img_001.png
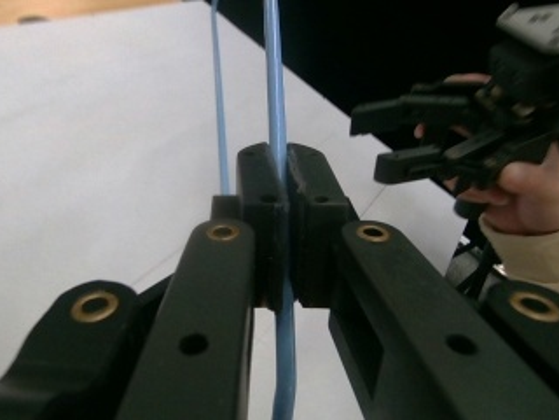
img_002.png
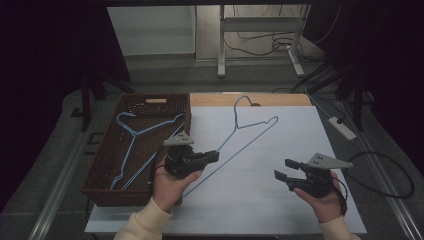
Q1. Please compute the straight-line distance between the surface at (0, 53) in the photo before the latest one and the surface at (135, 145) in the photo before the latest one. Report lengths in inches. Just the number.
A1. 6.2

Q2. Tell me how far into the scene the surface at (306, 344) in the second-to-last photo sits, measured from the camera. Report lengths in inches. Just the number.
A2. 11.5

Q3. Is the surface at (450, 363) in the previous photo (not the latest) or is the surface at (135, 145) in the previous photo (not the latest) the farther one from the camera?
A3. surface at (135, 145) in the previous photo (not the latest)

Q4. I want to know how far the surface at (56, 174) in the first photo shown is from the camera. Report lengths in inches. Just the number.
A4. 11.3

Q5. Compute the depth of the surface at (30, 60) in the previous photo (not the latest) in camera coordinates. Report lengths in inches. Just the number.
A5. 13.7

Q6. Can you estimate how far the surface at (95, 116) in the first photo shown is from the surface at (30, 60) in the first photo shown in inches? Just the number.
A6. 3.6

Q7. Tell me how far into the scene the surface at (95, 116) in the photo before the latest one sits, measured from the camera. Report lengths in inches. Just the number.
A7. 13.4

